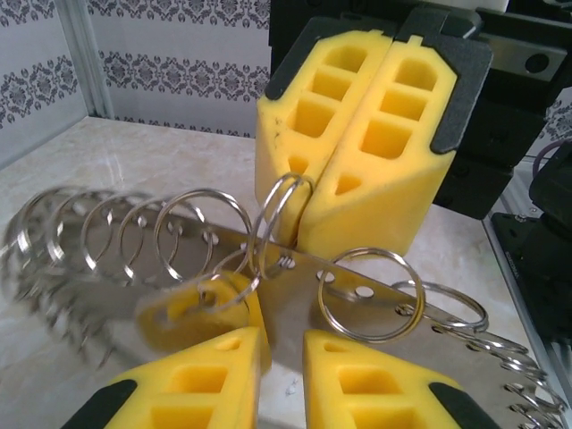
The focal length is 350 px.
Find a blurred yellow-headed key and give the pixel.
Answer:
[192,313]

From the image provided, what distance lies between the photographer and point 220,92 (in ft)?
2.27

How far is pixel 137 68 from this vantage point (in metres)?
0.70

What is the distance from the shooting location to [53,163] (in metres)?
0.55

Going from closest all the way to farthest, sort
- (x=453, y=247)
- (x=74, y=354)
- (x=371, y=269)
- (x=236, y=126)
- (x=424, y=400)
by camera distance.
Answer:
1. (x=424, y=400)
2. (x=74, y=354)
3. (x=371, y=269)
4. (x=453, y=247)
5. (x=236, y=126)

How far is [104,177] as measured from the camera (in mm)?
526

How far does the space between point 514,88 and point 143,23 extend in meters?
0.70

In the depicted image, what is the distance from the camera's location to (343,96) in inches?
3.71

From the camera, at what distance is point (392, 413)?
5.9 cm

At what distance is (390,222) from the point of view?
0.09 m

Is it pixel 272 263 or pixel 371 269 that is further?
pixel 371 269

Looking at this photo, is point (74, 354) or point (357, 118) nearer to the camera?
point (357, 118)

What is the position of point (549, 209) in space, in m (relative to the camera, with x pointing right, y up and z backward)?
(0.268, 0.008, -0.346)

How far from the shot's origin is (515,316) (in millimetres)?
357

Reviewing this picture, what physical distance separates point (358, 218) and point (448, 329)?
0.129 ft

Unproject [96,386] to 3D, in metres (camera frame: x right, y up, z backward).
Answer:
(-0.150, -0.138, -0.283)

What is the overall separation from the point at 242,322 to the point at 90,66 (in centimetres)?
78.5
